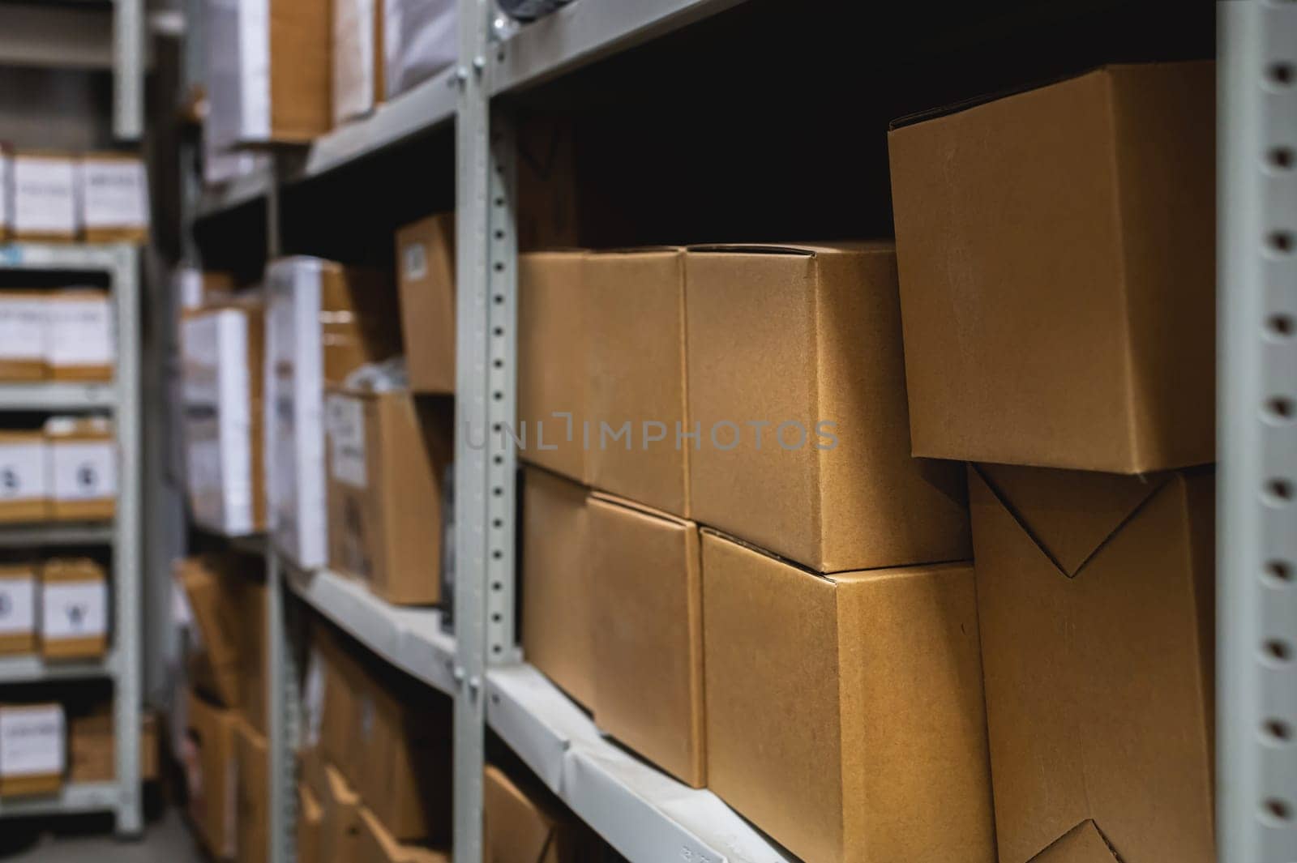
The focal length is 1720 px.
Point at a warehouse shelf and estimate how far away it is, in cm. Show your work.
Position in the image: (383, 626)
Edge pixels: (287, 569), (454, 668)
Span in pixels = √((454 − 287)² + (668 − 569)²) = 194 px
Real span ≈ 27.1 cm
Depth = focal length × real span ÷ span in pixels = 1720 × 27.1 ÷ 194 = 240.3 cm
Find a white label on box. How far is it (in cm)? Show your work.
Position in the image: (347, 439)
Edge pixels: (343, 395), (350, 484)
Span in pixels = √((350 − 343)² + (484 − 395)²) = 89 px
Real span ≈ 13.4 cm
Depth = focal length × real span ÷ span in pixels = 1720 × 13.4 ÷ 89 = 259.0 cm
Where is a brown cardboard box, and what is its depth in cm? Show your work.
Position in the image: (1065, 272)
Edge pixels: (1042, 463), (1089, 74)
Span in pixels = √((1089 − 1042)² + (463 − 74)²) = 392 px
Real span ≈ 29.7 cm
Depth = focal length × real span ÷ span in pixels = 1720 × 29.7 ÷ 392 = 130.3 cm
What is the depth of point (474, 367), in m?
2.071
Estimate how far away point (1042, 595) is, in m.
1.410
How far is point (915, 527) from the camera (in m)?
1.483
